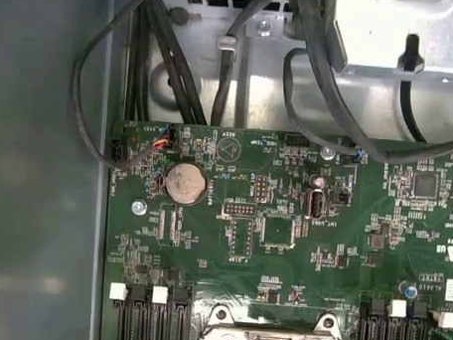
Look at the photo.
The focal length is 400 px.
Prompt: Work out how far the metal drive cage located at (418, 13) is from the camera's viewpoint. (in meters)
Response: 0.118

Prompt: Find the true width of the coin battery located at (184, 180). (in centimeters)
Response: 2.0

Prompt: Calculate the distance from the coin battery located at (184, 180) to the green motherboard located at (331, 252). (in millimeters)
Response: 83

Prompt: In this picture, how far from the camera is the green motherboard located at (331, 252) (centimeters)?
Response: 20.4

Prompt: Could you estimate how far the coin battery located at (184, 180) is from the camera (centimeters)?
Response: 19.7

